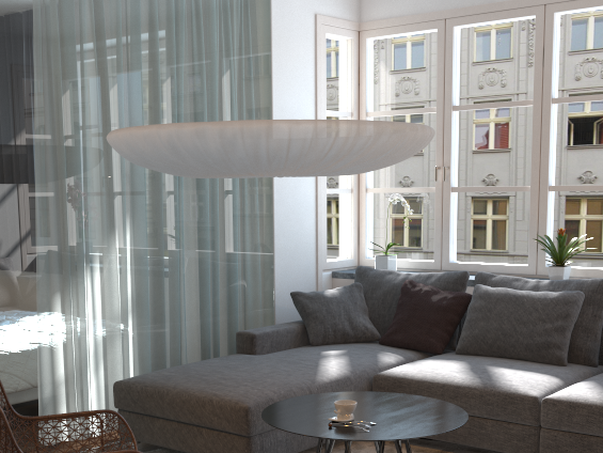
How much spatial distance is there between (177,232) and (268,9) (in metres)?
1.59

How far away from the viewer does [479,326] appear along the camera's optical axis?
5372mm

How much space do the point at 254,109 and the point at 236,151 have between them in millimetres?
2332

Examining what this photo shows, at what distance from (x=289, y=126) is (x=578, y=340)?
7.82 feet

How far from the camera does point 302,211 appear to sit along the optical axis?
21.1 ft

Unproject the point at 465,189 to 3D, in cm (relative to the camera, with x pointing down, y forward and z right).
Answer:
(-24, 639, 109)

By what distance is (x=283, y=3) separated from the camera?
6.23 meters

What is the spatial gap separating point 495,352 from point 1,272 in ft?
8.83

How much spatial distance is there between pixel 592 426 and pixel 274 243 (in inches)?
101

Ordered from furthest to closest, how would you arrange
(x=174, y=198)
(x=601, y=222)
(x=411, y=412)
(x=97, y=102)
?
(x=601, y=222), (x=174, y=198), (x=97, y=102), (x=411, y=412)

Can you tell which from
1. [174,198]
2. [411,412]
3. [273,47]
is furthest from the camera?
[273,47]

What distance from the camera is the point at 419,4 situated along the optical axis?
6.57m

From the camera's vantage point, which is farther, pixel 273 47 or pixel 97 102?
pixel 273 47

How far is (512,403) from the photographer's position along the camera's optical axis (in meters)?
4.52

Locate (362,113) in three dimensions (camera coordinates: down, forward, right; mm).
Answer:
(-788, 6872, 428)

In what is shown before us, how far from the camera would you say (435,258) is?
21.4ft

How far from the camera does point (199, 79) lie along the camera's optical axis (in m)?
5.64

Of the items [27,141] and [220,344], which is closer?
[27,141]

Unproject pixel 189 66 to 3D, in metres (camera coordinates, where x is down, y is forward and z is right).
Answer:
(-0.91, 5.58, -0.65)

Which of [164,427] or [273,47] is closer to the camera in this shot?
[164,427]

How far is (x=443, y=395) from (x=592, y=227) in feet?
195

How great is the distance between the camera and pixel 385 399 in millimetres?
4109

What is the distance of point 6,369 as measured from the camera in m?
4.60
